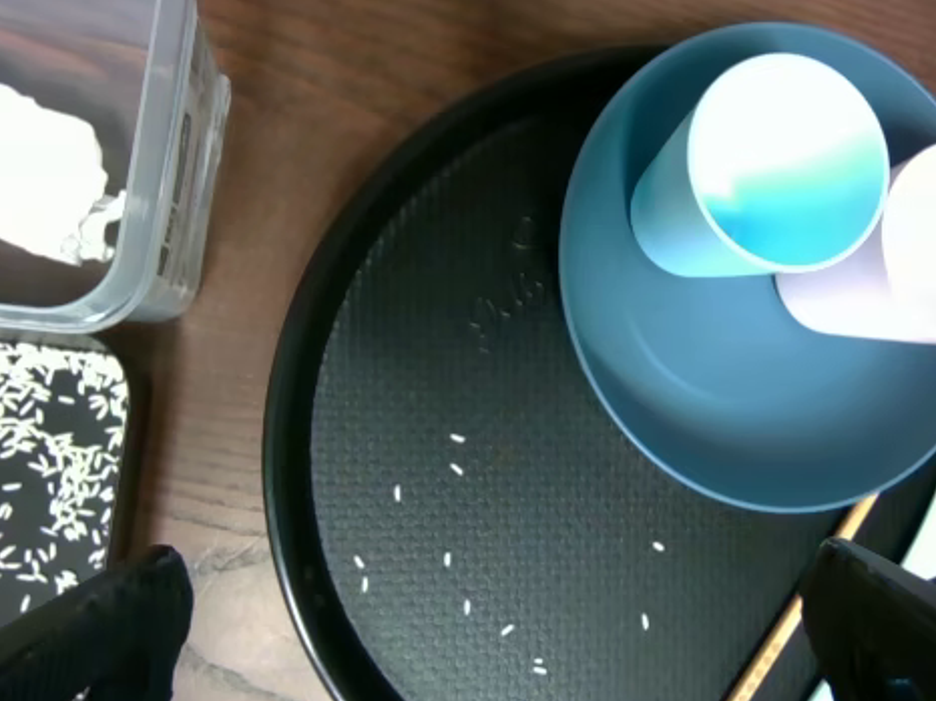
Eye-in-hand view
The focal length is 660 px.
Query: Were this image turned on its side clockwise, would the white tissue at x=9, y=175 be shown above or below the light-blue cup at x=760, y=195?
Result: Above
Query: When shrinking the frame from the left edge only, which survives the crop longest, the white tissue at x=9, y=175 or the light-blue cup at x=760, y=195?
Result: The light-blue cup
